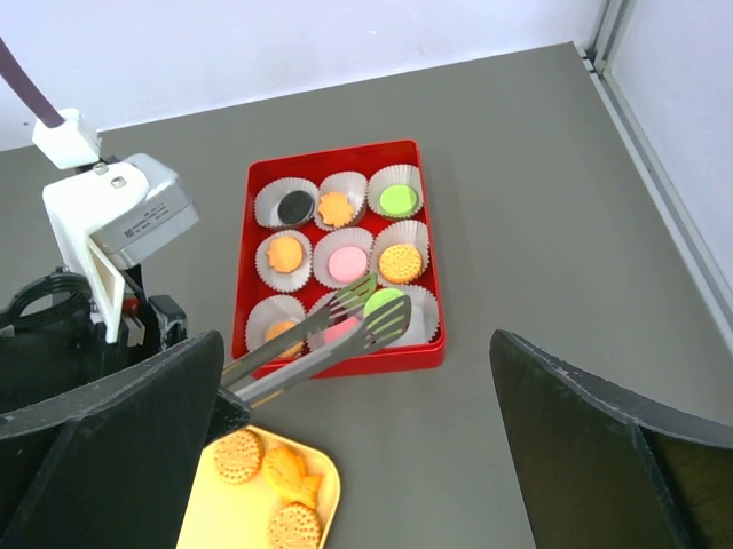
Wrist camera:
Q: Work out how far point (654, 307) is from the camera's viewpoint.
1. 105 millimetres 2. 214 millimetres 3. 436 millimetres 4. 888 millimetres
A: 3.
Q: Depth estimate for point (384, 508), please.
1. 392 millimetres 2. 717 millimetres 3. 1312 millimetres 4. 214 millimetres
A: 1.
Q: Guess how far point (675, 530) is from the lens.
1. 43 millimetres 2. 96 millimetres 3. 64 millimetres
A: 3.
